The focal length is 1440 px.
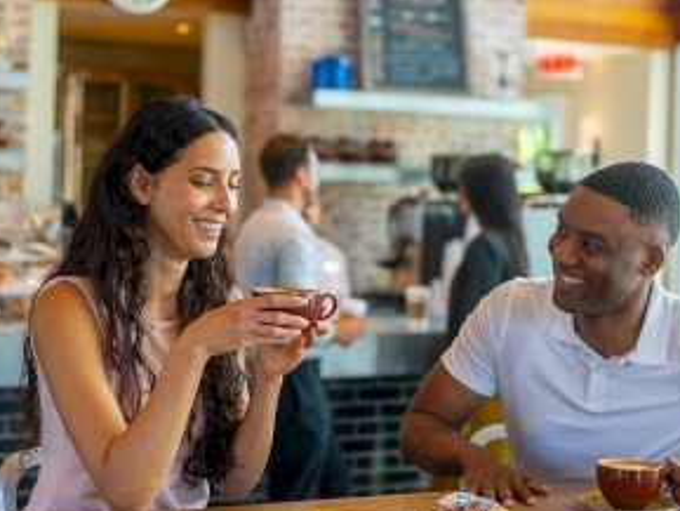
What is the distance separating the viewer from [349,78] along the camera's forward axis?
328 inches

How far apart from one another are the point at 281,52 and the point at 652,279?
18.3 feet

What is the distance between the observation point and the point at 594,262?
2.77 m

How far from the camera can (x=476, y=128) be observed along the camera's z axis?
8.83 metres

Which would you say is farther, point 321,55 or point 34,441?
point 321,55

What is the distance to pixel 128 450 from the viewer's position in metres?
2.28

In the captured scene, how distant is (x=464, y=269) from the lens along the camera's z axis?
191 inches

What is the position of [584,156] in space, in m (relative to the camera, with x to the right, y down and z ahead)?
(1.31, -0.53, 7.67)

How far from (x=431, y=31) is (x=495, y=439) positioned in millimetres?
5583

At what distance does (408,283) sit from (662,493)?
5.52 metres

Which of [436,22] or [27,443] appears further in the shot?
[436,22]

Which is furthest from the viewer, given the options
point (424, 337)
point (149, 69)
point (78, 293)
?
point (149, 69)

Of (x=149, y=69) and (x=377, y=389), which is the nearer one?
(x=377, y=389)

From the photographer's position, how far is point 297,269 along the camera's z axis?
16.2 ft

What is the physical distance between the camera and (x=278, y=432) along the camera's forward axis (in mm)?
5028

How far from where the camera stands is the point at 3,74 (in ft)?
23.7

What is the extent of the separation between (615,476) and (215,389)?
2.46 feet

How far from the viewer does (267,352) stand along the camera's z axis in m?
2.43

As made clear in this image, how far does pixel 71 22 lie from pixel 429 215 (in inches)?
159

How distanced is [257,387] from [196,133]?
0.46 meters

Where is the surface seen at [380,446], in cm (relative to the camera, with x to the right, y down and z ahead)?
(16, 74, 558)

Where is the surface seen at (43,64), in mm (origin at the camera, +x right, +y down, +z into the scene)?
(-1714, -1104, 8397)

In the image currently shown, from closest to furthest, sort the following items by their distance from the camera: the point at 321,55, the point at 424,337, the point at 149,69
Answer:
the point at 424,337 → the point at 321,55 → the point at 149,69
